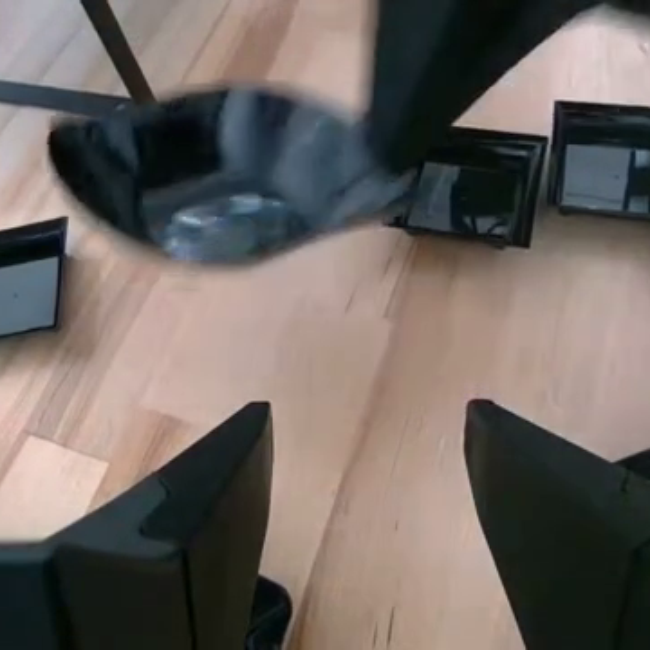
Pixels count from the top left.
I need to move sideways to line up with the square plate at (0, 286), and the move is 16.6 centimetres left.
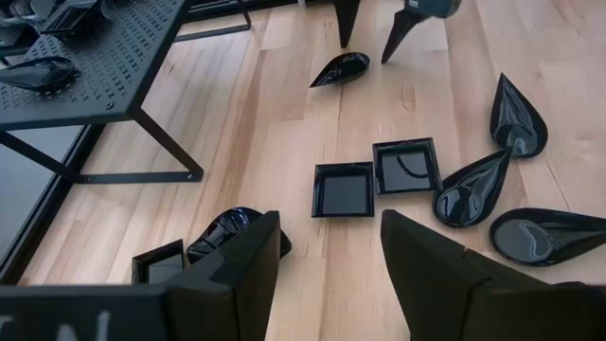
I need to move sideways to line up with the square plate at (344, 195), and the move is 3.0 centimetres right.
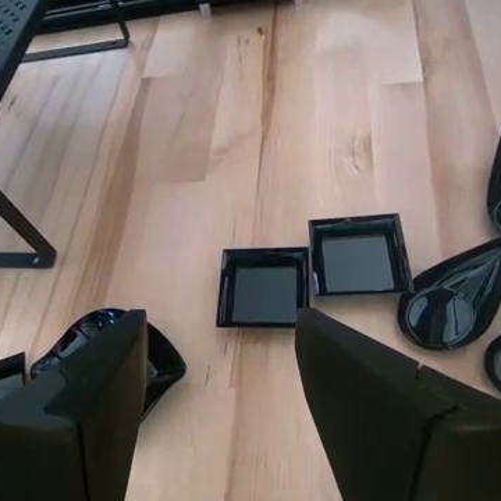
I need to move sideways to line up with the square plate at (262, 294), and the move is 4.4 centimetres right.
